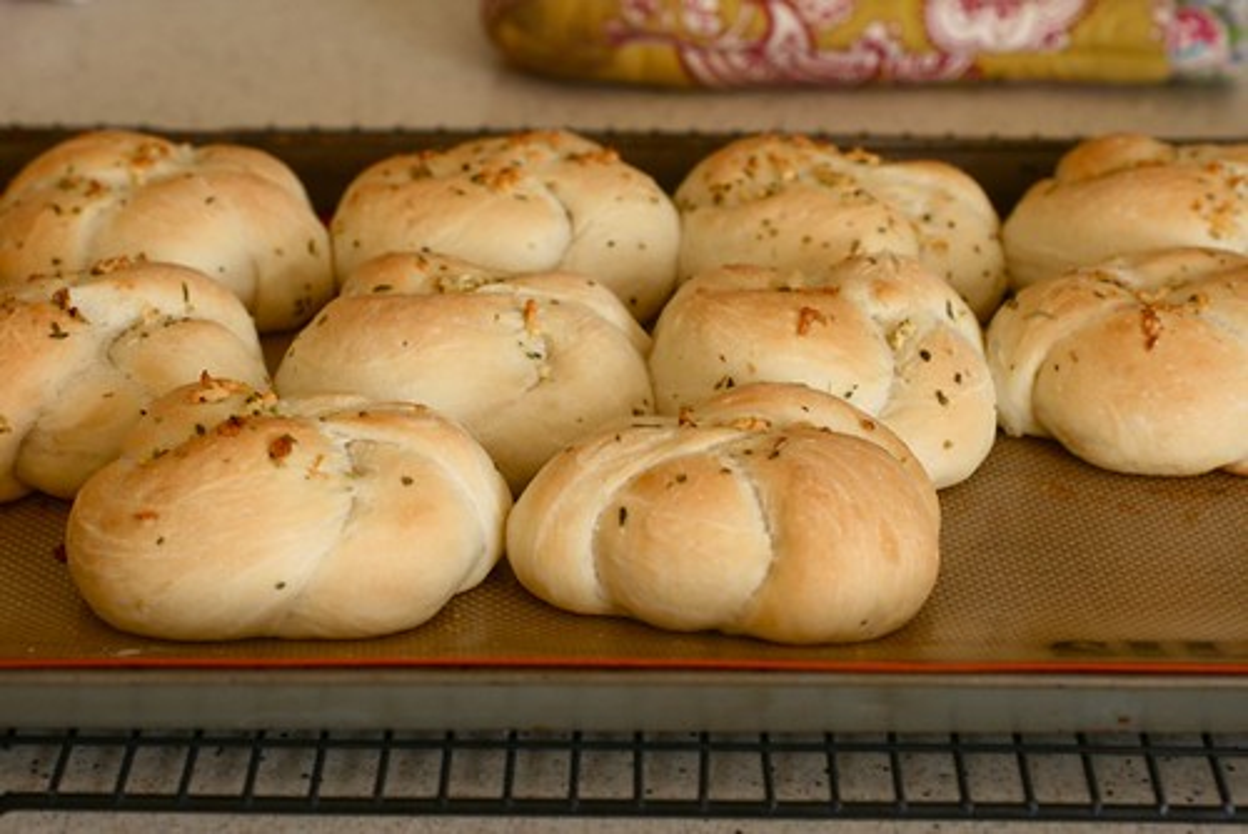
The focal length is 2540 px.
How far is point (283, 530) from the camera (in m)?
0.509
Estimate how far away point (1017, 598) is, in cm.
53.8
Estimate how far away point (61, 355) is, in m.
0.568
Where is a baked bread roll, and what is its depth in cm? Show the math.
Pixel: (285, 520)
Endpoints: (66, 535), (510, 505)
Apparent size = sqrt((510 - 66)^2 + (535 - 505)^2) = 445 px
Actual size ≈ 9.0 cm
Distance from the camera = focal length * actual size / apparent size = 2540 * 9.0 / 445 = 51.4 cm
